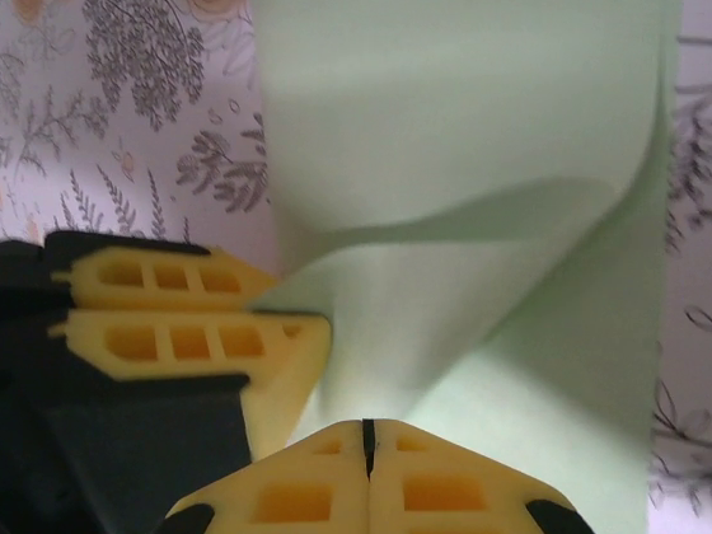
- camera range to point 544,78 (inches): 3.6
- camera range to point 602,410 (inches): 3.8
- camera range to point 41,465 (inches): 3.8
